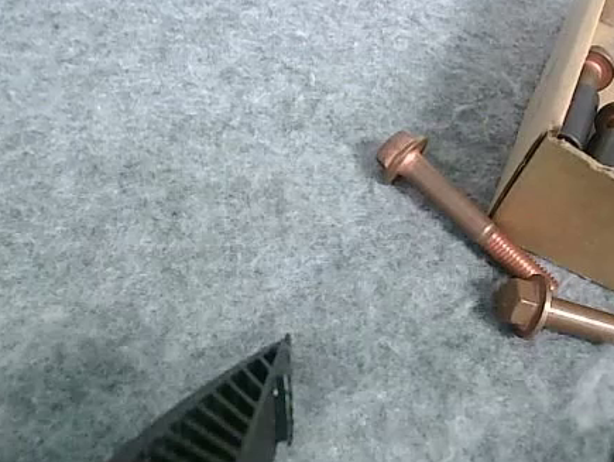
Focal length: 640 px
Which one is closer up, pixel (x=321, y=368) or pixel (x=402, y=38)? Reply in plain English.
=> Closer: pixel (x=321, y=368)
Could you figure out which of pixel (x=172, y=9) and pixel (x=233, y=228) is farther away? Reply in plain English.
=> Pixel (x=172, y=9) is further.
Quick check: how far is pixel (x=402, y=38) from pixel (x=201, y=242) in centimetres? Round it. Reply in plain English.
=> The distance is about 14cm.
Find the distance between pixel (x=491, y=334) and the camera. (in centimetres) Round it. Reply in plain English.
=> About 19cm.
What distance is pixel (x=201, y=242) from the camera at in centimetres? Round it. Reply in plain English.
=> It's roughly 19cm from the lens.
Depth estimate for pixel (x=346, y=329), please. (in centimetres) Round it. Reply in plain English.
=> 18cm from the camera.
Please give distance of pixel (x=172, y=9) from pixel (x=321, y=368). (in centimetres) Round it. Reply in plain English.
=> It's about 16cm.
